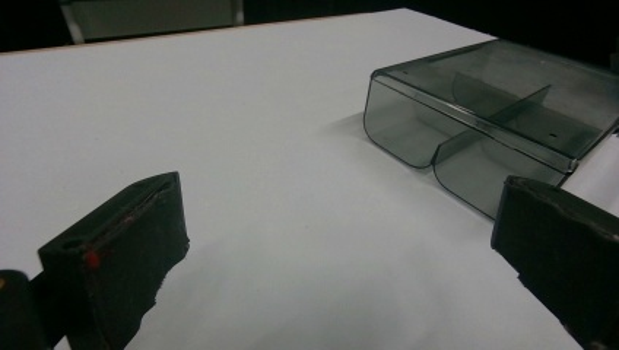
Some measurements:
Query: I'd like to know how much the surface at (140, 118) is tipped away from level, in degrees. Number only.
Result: 0
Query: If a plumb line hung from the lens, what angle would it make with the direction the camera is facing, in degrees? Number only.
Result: 50
